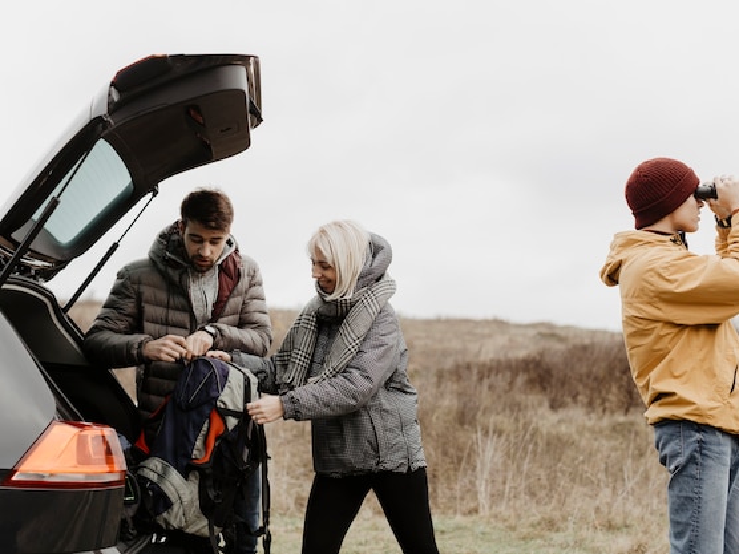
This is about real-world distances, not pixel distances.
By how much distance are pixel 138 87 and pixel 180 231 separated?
4.18 ft

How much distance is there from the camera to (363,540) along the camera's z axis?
7.04m

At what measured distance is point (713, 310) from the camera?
3.13m

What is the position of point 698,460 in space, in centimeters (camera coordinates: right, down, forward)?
(114, 63, 309)

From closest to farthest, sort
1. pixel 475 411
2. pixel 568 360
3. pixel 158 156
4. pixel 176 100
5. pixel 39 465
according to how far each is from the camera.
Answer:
pixel 39 465, pixel 176 100, pixel 158 156, pixel 475 411, pixel 568 360

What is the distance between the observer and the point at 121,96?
2653 mm

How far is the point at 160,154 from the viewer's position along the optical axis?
3290 millimetres

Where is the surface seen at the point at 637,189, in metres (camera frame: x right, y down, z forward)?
(1.02, -0.33, 3.39)

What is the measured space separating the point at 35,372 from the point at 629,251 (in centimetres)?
216

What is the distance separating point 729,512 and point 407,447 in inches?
47.5

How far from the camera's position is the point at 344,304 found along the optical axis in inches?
138

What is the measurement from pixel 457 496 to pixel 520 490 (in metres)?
0.63

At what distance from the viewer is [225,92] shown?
278cm

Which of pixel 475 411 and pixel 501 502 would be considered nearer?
pixel 501 502

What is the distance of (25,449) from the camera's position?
2133mm

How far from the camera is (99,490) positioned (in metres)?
2.24

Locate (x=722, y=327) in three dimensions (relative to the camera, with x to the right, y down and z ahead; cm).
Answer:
(127, 18, 323)

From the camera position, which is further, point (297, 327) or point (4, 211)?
point (297, 327)

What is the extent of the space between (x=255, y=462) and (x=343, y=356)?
1.71 ft

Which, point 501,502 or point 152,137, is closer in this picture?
point 152,137

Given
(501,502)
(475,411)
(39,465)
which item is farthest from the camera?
(475,411)

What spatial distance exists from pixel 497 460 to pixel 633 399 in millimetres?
7985

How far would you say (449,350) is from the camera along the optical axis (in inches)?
904
